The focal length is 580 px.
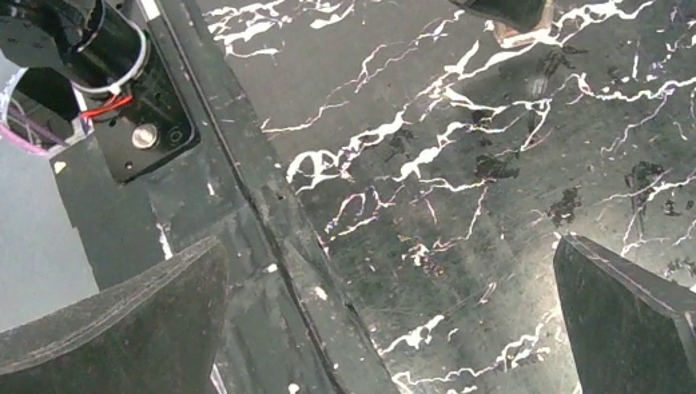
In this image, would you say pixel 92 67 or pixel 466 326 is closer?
pixel 466 326

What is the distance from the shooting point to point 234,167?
424mm

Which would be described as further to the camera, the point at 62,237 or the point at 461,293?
the point at 62,237

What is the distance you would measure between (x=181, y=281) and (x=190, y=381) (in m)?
0.021

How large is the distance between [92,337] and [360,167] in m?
0.309

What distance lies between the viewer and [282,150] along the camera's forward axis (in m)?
0.413

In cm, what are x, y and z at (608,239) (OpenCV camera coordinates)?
(15.6, 2.6, 33.6)

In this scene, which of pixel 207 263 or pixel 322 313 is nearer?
pixel 207 263

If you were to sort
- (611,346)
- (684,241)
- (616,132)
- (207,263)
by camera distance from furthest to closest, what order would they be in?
1. (616,132)
2. (684,241)
3. (207,263)
4. (611,346)

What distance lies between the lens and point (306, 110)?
41.7cm

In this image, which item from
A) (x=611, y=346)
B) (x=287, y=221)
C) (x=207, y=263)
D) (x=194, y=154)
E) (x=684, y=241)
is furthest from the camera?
(x=194, y=154)

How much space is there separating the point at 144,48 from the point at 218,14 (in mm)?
62

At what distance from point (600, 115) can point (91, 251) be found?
0.361 metres

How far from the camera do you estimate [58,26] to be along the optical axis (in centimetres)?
36.7

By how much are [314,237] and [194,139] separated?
0.398 ft

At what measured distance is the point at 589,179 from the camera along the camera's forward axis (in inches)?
13.74

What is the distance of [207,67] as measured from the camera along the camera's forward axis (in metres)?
0.454

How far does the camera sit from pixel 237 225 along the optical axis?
41.0 centimetres

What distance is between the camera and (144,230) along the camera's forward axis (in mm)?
421

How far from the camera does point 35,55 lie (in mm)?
384

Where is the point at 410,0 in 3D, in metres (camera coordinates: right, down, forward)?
(0.047, -0.146, 0.422)

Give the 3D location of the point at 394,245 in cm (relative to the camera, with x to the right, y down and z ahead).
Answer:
(3.0, 3.0, 37.1)

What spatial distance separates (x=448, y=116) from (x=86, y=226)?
0.271 metres
